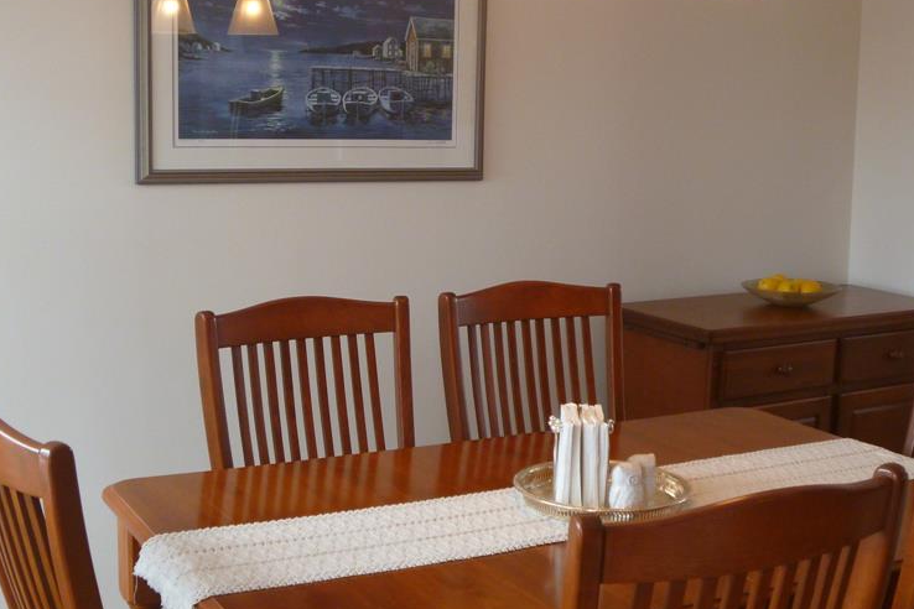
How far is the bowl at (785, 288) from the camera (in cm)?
380.7
